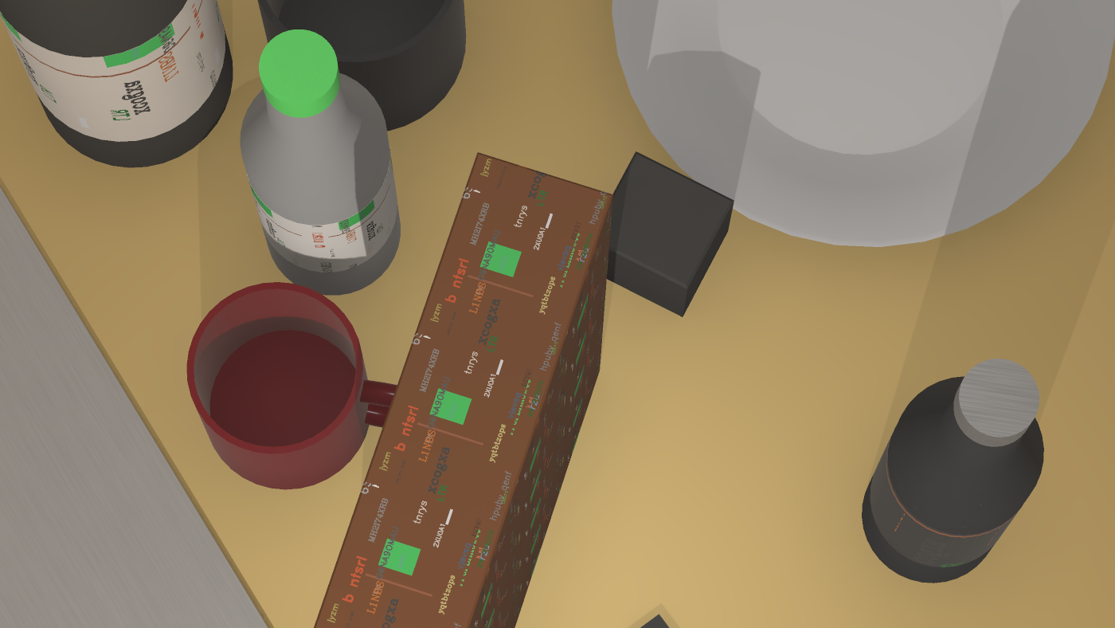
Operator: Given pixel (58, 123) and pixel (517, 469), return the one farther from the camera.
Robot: pixel (58, 123)
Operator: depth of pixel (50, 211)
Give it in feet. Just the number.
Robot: 5.0
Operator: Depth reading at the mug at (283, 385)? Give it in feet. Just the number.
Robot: 4.9
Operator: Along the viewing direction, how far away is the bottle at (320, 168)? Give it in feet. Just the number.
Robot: 4.5
